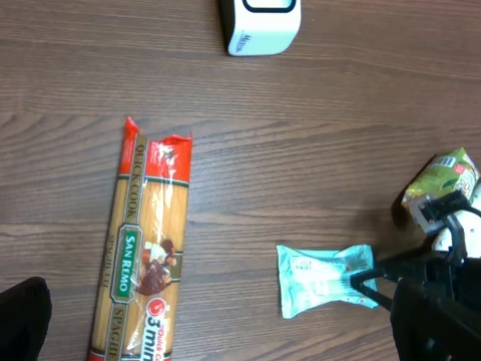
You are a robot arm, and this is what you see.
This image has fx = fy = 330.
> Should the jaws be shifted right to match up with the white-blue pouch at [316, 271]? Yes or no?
yes
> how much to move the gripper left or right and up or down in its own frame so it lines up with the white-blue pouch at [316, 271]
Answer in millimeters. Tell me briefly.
Move 131 mm to the right and 220 mm down.
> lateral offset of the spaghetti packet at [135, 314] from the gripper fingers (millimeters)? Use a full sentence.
Relative to the jaws, the side-to-side position of the spaghetti packet at [135, 314] is 81 mm to the left.
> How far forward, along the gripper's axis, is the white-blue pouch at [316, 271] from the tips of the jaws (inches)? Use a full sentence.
The gripper's remaining advance to be level with the white-blue pouch at [316, 271] is 10.2 in.
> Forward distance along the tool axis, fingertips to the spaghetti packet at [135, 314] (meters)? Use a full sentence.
The forward offset of the spaghetti packet at [135, 314] from the gripper's fingertips along the gripper's axis is 0.164 m.
